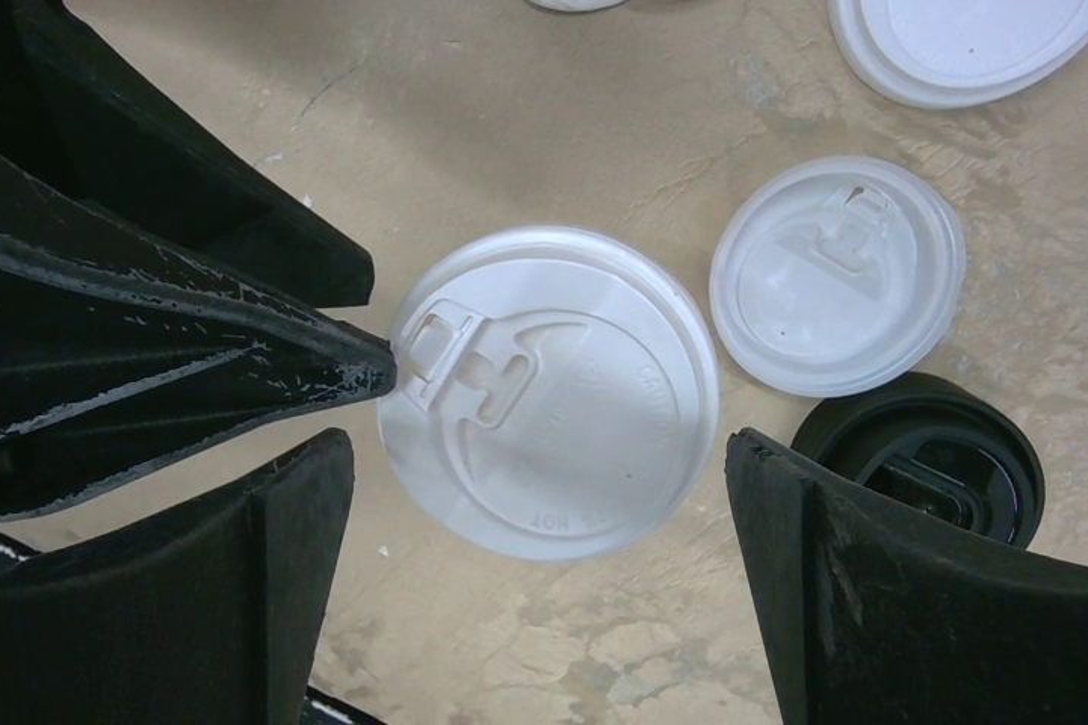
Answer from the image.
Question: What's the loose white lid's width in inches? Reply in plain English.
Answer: The physical width of the loose white lid comes out to 3.6 in.

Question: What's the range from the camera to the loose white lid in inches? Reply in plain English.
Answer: The z-distance from the camera to the loose white lid is 10.2 in.

